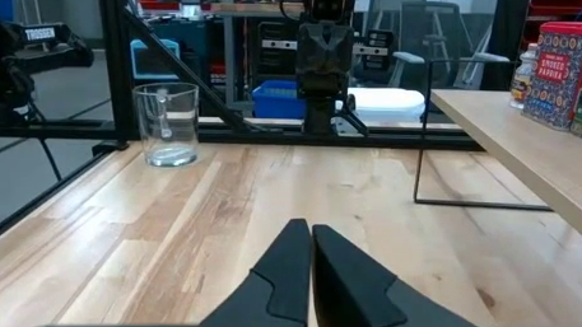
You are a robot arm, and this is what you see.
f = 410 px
In this photo, of pixel (94, 238) and pixel (516, 10), the more distant one is pixel (516, 10).
In this photo, of pixel (266, 106) and pixel (140, 232), the more distant one is pixel (266, 106).
In this photo, of pixel (436, 5) and pixel (22, 87), the more distant one is pixel (436, 5).
From the viewpoint of this photo, pixel (330, 31) is 552 mm away.
